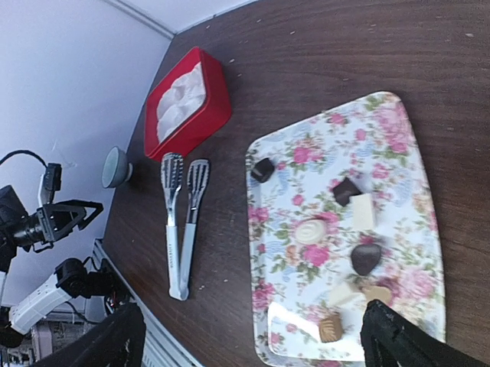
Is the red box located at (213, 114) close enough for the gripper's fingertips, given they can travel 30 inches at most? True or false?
true
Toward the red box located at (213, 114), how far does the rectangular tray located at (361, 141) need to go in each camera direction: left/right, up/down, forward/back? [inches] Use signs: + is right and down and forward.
-7.3, -2.5, 5.4
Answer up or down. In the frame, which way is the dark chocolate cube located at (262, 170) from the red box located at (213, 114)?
down
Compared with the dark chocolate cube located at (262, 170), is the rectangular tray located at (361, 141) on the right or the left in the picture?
right
